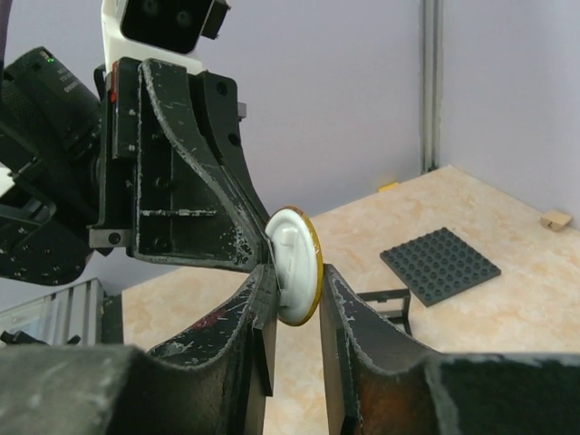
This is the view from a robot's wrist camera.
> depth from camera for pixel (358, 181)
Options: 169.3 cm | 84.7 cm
84.7 cm
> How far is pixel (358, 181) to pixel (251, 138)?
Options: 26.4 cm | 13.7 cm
26.4 cm
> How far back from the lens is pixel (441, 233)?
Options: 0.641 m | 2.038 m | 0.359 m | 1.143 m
0.641 m
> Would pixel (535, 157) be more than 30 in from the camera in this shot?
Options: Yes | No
No
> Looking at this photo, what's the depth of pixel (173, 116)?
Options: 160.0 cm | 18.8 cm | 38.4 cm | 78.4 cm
18.8 cm
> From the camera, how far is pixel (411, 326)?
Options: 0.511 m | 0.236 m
0.511 m
